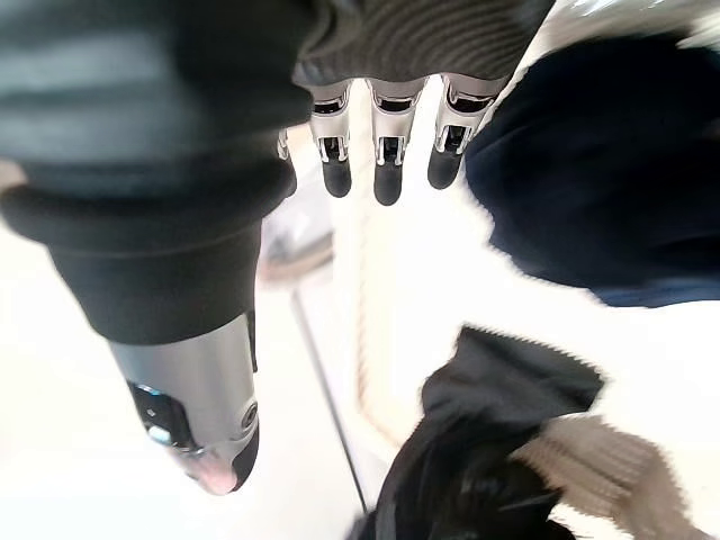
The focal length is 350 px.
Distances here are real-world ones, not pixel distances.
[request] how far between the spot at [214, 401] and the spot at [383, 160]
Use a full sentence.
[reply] Between the spot at [214, 401] and the spot at [383, 160], the distance is 0.14 m.
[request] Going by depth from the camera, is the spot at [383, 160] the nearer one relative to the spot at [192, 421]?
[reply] no
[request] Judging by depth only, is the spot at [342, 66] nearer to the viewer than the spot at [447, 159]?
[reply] yes
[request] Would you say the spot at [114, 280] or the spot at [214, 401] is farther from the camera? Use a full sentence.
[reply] Of the two, the spot at [114, 280] and the spot at [214, 401], the farther is the spot at [214, 401].
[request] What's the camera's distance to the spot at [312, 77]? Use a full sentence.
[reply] The camera sees the spot at [312, 77] at a depth of 0.08 m.
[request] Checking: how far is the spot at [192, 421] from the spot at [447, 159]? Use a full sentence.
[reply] The straight-line distance between the spot at [192, 421] and the spot at [447, 159] is 0.14 m.
